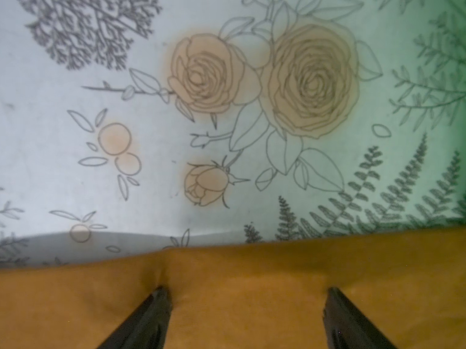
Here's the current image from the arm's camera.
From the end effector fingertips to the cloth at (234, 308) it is 0.7 centimeters.
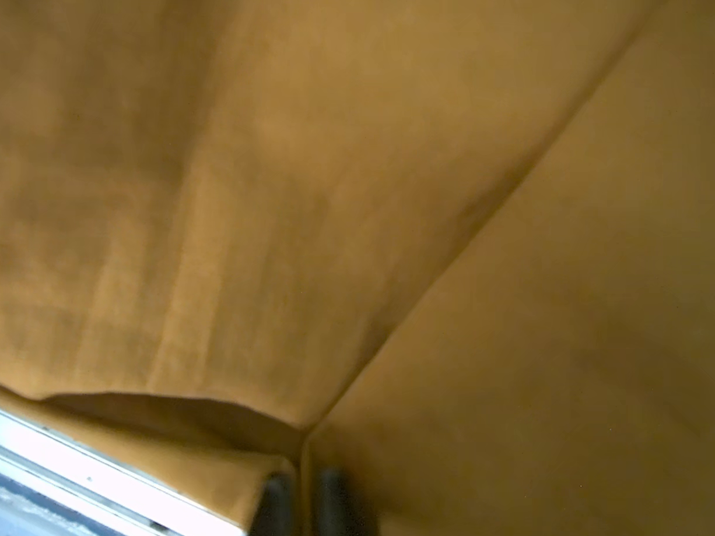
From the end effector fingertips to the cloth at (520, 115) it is 8.9 centimeters.
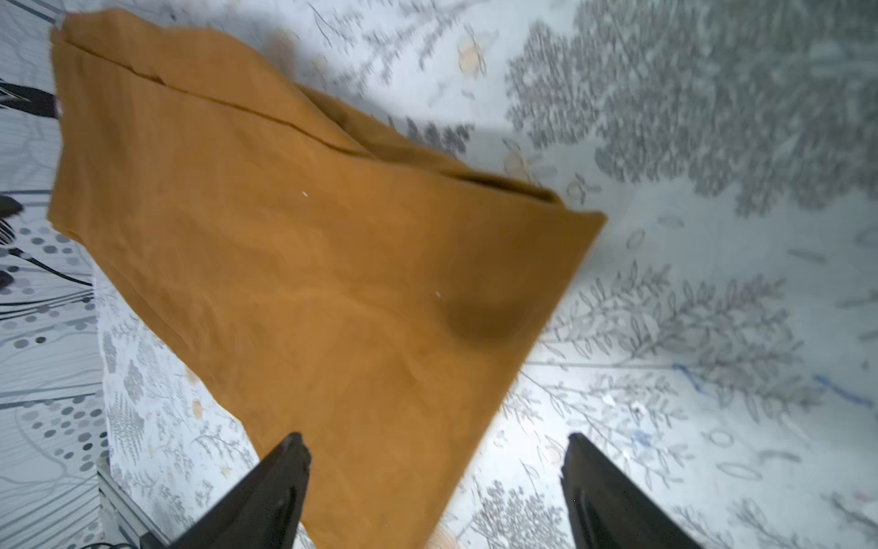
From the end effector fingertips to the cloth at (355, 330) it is 9.4 centimeters.
